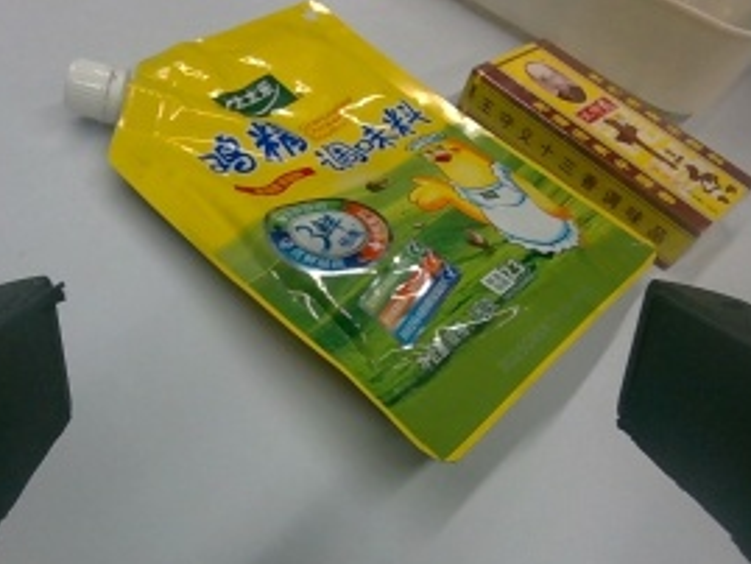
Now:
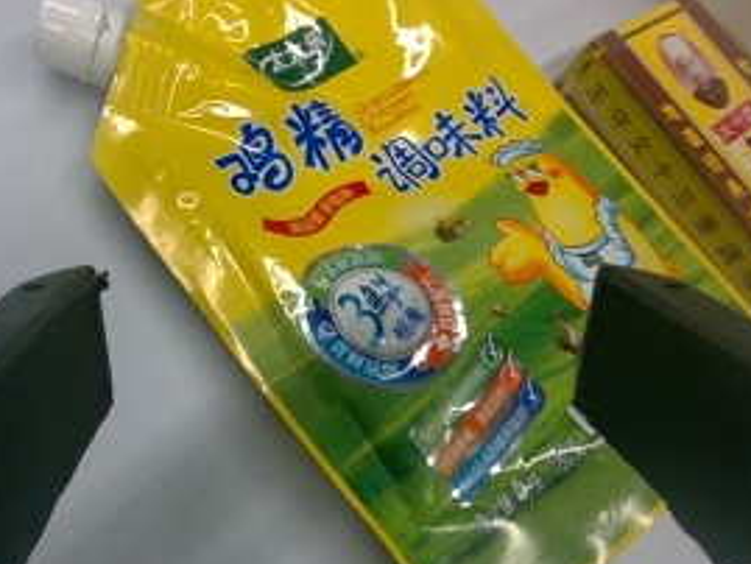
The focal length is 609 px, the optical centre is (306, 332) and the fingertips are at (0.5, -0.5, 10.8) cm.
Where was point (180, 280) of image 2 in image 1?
[174, 226]
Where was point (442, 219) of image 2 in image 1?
[371, 180]
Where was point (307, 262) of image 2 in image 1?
[270, 209]
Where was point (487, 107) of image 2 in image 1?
[400, 118]
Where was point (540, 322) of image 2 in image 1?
[451, 231]
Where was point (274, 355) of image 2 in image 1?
[250, 266]
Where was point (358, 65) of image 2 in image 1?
[299, 101]
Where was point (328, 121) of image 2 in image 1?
[279, 131]
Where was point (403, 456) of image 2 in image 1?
[355, 319]
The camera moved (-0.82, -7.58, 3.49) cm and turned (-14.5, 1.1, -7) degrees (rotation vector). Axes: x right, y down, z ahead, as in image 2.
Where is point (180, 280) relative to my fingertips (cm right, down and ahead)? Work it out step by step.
Match in image 1: (174, 226)
Lens distortion: small
Without the rotation = (174, 226) rotated by (14.5, -1.1, 7) degrees = (175, 37)
Disparity in y = 37 - 280 = -243 px
Pixels from centre = 37 - 332 = -295 px
Depth = (focal length * move down - pixels from centre * move ahead) / disparity = (609 * (-7.58) - (-295) * 3.49) / (-243) = (-4616.22 - (-1029.55)) / (-243) = -3586.67 / (-243) = 14.8 cm
Right of the camera = (x - centre x) * depth / focal length = (180 - 306) * 14.8 / 609 = -3.1 cm
Down from the camera = (y - centre y) * depth / focal length = (280 - 332) * 14.8 / 609 = -1.3 cm
Offset = (right, down, depth) - fingertips = (-3.1, -1.3, 14.8) - (0.5, -0.5, 10.8) = (-3.6, -0.8, 4.0) cm
Between the fingers? no
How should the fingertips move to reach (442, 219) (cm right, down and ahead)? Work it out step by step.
Match in image 1: (371, 180)
Lens distortion: small
Without the rotation = (371, 180) rotated by (14.5, -1.1, 7) degrees = (395, 12)
Disparity in y = 12 - 219 = -207 px
Pixels from centre = 12 - 332 = -320 px
Depth = (focal length * move down - pixels from centre * move ahead) / disparity = (609 * (-7.58) - (-320) * 3.49) / (-207) = (-4616.22 - (-1116.8)) / (-207) = -3499.42 / (-207) = 16.9 cm
Right of the camera = (x - centre x) * depth / focal length = (442 - 306) * 16.9 / 609 = 3.8 cm
Down from the camera = (y - centre y) * depth / focal length = (219 - 332) * 16.9 / 609 = -3.1 cm
Offset = (right, down, depth) - fingertips = (3.8, -3.1, 16.9) - (0.5, -0.5, 10.8) = (3.3, -2.6, 6.1) cm
Between the fingers? no
